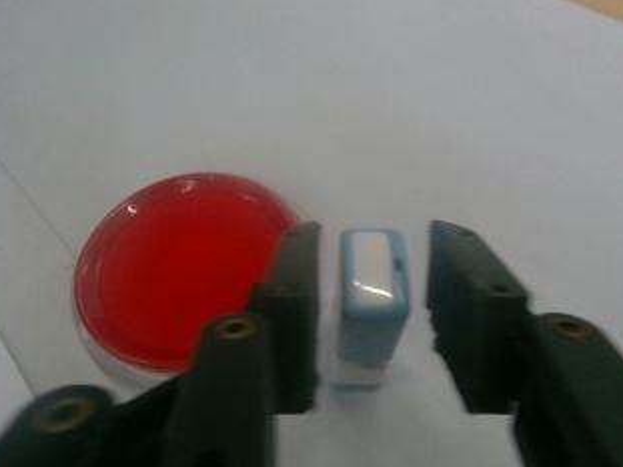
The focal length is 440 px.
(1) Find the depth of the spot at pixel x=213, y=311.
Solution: approx. 141 millimeters
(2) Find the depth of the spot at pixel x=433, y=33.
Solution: approx. 240 millimeters
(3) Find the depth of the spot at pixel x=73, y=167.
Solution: approx. 195 millimeters
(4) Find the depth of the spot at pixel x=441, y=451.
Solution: approx. 125 millimeters
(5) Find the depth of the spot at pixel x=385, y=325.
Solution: approx. 97 millimeters
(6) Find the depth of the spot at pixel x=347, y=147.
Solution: approx. 194 millimeters
